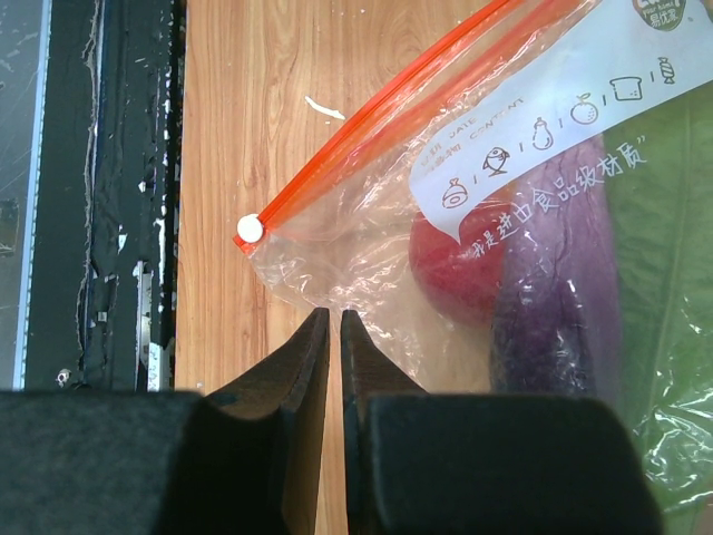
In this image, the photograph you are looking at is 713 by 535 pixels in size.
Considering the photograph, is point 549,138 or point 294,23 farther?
point 294,23

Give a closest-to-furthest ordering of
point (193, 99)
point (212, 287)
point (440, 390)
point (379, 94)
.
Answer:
point (379, 94)
point (440, 390)
point (212, 287)
point (193, 99)

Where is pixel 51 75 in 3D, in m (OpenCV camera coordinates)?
(-0.250, -0.157, 0.356)

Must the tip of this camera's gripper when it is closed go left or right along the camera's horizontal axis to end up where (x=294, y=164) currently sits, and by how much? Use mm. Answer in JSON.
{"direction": "left", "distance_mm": 33}

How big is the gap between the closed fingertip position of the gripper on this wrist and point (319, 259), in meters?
0.119

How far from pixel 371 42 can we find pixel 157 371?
26.7 centimetres

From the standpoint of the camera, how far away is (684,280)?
0.143 metres

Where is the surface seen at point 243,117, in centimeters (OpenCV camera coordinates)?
(-7.8, -10.4, 30.6)

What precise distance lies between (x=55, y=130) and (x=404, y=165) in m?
0.308

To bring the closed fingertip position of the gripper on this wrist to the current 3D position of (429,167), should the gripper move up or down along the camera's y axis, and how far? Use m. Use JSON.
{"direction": "up", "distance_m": 0.059}

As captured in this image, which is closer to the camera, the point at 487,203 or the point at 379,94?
the point at 487,203

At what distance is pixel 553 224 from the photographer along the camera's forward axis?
5.64 inches

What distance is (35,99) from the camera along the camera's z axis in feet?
1.172

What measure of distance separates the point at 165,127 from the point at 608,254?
307 millimetres

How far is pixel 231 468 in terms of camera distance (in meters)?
0.048

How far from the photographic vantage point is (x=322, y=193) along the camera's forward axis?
0.231m

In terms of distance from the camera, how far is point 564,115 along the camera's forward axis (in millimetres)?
153

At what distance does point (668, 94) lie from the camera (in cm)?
15.1

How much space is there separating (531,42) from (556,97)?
39 mm

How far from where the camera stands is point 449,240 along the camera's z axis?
0.167 metres

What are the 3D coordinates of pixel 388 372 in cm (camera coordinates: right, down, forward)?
(0.7, 2.3, 9.0)

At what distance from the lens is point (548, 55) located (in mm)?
170

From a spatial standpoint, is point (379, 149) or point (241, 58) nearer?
point (379, 149)

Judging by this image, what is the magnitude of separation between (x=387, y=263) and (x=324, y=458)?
123 millimetres

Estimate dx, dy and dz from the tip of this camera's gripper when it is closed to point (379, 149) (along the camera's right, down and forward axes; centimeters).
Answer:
(1.9, -7.4, 5.7)

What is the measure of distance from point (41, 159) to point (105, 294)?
131mm

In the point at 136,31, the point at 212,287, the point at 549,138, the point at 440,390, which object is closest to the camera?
the point at 549,138
